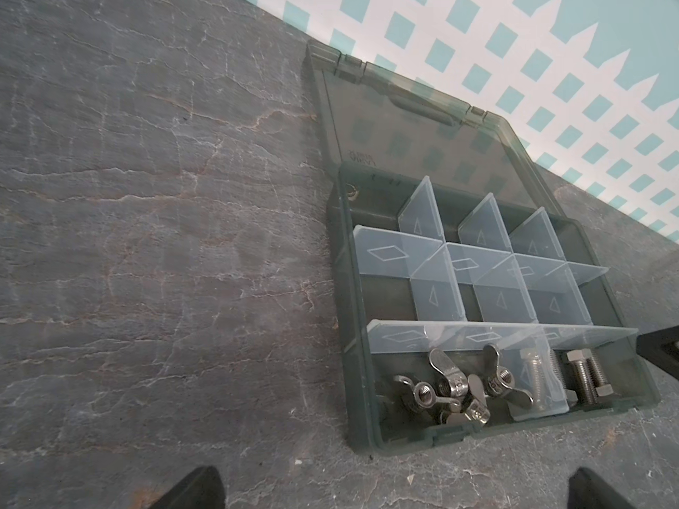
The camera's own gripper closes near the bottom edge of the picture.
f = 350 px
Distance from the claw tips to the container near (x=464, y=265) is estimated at two hundred thirty-three millimetres.
